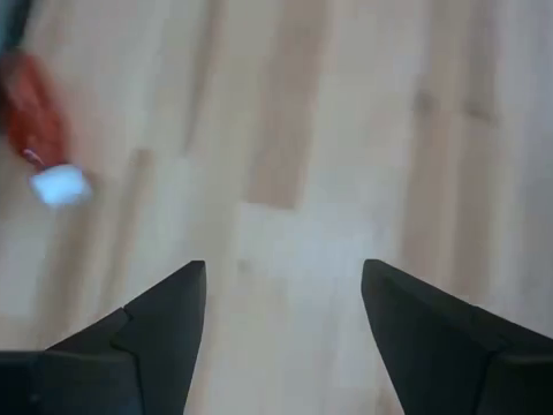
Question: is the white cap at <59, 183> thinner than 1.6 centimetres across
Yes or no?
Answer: no

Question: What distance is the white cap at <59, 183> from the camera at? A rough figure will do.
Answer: I'd estimate 28 centimetres.

